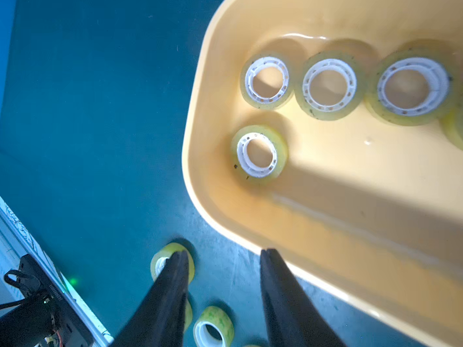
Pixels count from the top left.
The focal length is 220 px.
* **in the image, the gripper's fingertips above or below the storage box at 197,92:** Below
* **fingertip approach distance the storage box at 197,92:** 8 cm
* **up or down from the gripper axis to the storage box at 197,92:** Up
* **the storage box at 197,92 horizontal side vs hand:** Left
